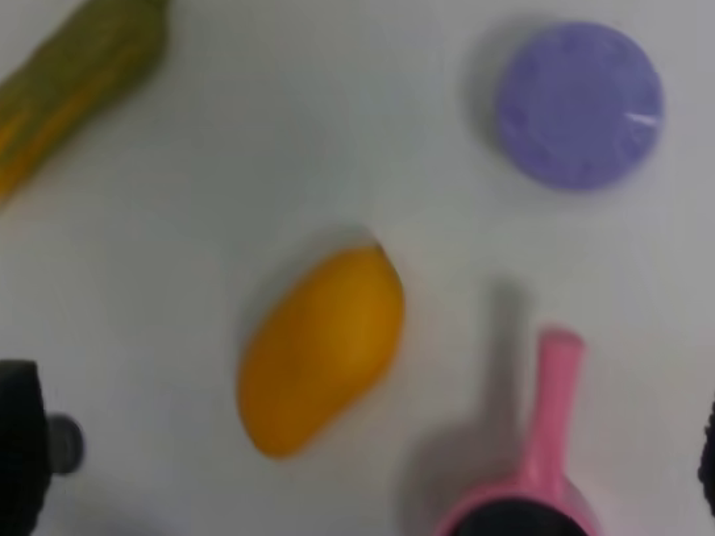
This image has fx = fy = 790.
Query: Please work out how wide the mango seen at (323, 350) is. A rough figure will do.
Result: 7 cm.
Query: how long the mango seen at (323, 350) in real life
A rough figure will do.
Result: 11 cm.
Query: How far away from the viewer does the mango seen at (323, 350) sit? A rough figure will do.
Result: 40 cm.
